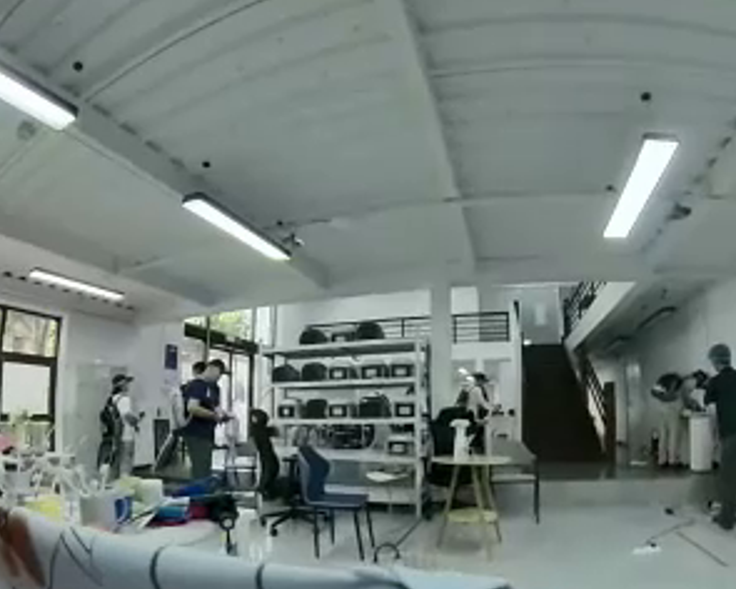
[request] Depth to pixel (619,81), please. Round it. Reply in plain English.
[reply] The depth of pixel (619,81) is 76 inches.
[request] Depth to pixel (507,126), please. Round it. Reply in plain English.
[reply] The depth of pixel (507,126) is 98 inches.
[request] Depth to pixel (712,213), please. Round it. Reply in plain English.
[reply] The depth of pixel (712,213) is 109 inches.
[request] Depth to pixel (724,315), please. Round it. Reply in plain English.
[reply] The depth of pixel (724,315) is 143 inches.
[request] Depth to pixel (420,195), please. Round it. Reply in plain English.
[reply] The depth of pixel (420,195) is 134 inches.
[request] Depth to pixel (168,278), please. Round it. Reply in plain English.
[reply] The depth of pixel (168,278) is 204 inches.
